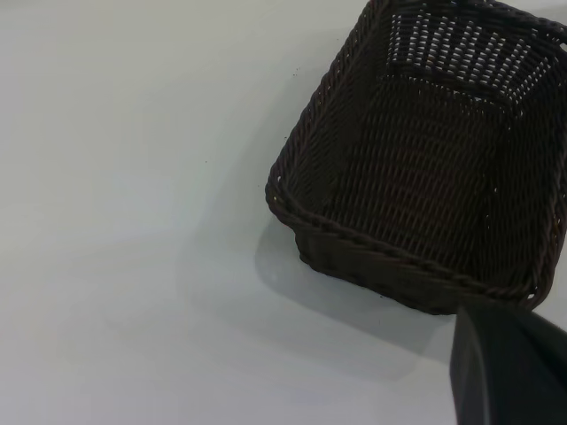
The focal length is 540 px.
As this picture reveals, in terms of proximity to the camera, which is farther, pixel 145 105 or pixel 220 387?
pixel 145 105

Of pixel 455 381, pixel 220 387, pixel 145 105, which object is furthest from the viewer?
pixel 145 105

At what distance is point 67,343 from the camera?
0.43 m

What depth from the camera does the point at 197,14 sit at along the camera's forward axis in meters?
0.64

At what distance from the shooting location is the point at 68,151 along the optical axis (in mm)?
525

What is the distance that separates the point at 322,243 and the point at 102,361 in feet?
0.64

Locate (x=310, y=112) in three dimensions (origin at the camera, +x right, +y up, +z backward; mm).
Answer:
(17, 82, -422)

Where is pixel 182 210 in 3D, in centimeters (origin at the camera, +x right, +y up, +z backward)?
(-9.7, 0.8, -49.6)

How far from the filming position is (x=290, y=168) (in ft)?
1.30

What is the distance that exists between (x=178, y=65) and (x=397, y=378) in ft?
1.30

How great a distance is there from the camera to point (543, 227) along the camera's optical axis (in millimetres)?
380

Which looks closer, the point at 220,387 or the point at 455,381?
the point at 455,381

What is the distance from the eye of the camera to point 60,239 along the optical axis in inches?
18.68

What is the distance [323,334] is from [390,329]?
55 mm

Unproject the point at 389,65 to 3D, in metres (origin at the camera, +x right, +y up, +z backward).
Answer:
(0.105, 0.161, -0.572)

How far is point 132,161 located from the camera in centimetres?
52.2

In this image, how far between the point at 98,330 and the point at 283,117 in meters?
0.27

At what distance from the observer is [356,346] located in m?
0.44

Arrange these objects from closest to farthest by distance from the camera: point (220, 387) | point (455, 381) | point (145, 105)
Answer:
1. point (455, 381)
2. point (220, 387)
3. point (145, 105)

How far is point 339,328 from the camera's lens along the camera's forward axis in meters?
0.44

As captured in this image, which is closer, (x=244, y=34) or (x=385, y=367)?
(x=385, y=367)

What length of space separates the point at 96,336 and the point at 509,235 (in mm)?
333

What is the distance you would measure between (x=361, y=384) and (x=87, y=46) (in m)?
0.46
